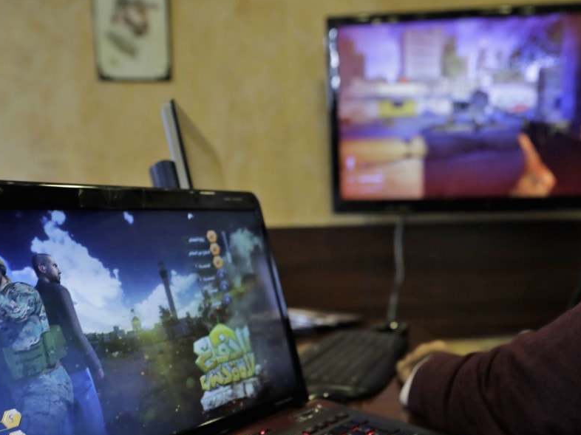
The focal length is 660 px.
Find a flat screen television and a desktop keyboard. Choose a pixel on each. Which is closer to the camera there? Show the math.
Flat screen television: at (477, 105), depth ≈ 181.5 cm
Desktop keyboard: at (353, 362), depth ≈ 91.8 cm
Comparison: 91.8 < 181.5
Closer to the camera: desktop keyboard
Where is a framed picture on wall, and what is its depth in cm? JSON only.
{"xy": [131, 28], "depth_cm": 188.2}
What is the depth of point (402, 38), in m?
1.80
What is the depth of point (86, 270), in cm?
60.9
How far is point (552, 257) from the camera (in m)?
1.93
